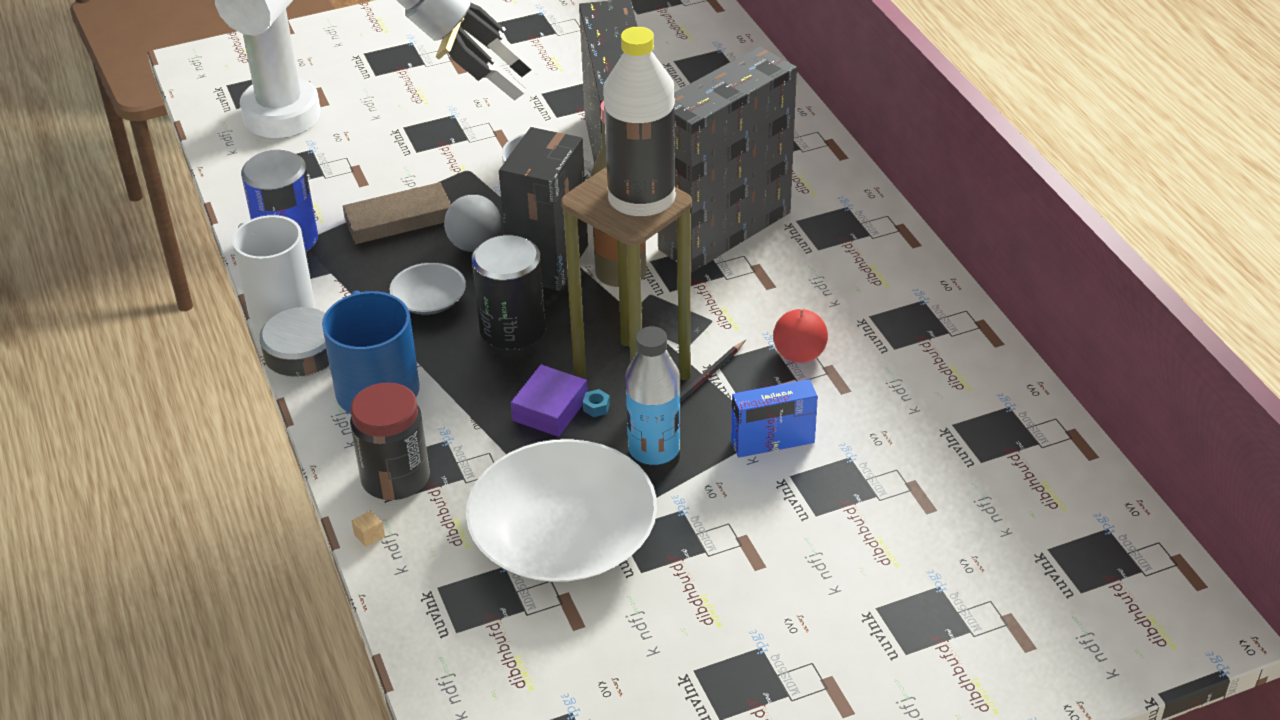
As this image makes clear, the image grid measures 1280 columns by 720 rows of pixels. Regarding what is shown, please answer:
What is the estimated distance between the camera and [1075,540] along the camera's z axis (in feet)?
5.789

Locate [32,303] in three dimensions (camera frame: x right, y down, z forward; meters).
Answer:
(-1.150, -0.107, 3.393)

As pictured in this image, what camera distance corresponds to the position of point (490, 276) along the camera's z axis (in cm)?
191.5

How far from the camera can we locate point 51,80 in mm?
3951

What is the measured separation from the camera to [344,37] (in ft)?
8.095

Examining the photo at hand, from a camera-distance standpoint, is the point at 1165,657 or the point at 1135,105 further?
the point at 1135,105

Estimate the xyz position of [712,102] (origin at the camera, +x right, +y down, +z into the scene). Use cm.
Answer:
(8.0, -28.3, 196.8)

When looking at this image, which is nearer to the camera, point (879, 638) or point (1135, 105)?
point (879, 638)

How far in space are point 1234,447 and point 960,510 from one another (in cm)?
27.7

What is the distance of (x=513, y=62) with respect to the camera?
216.3 centimetres

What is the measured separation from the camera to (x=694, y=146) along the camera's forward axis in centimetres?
196.1

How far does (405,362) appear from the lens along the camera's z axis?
188.8cm

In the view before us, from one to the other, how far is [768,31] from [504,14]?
37.1 cm

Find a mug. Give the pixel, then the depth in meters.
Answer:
[366,329], 1.943 meters

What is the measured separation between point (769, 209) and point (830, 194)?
0.102 metres

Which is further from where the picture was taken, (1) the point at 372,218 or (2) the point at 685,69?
(2) the point at 685,69

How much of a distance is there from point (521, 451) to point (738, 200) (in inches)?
17.31

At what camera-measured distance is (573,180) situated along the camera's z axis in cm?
201.8
